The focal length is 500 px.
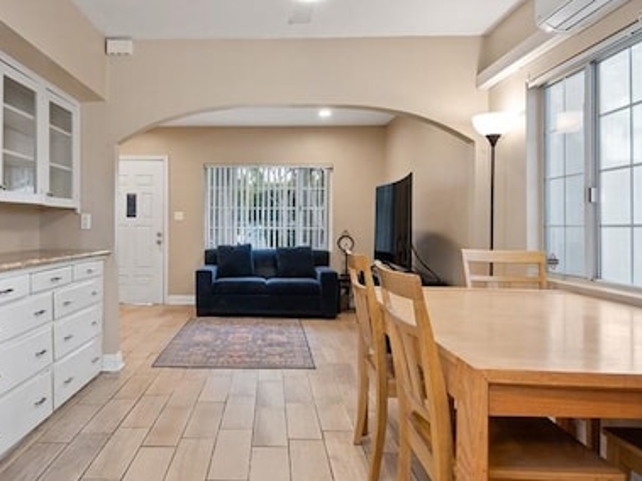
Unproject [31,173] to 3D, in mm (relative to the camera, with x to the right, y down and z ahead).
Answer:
(-1873, -432, 2991)

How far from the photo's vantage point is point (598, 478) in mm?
1398

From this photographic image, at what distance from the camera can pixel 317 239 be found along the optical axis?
7118mm

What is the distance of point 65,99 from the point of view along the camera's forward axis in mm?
3417

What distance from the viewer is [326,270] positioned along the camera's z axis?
19.7 feet

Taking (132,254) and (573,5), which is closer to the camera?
(573,5)

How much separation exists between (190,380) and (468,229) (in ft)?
8.18

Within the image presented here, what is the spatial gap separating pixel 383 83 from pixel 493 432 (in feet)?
9.39

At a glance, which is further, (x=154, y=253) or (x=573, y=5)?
(x=154, y=253)

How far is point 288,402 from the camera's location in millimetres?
3166

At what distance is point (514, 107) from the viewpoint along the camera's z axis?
3.59m

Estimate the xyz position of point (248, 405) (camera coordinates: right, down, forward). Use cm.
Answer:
(-46, 101, 307)

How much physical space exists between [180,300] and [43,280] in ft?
14.1

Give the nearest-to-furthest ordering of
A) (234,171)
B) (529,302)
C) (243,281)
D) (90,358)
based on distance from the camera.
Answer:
(529,302), (90,358), (243,281), (234,171)

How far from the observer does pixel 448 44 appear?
12.8 feet

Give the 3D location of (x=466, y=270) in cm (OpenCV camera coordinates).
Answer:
(84, 17, 312)

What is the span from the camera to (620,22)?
2552 millimetres

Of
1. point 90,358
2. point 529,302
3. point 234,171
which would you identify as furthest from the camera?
point 234,171

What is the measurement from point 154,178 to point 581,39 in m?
5.38

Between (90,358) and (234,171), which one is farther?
(234,171)

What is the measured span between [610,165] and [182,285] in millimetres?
5353

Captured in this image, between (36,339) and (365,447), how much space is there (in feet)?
5.91

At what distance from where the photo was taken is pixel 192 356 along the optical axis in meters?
4.12
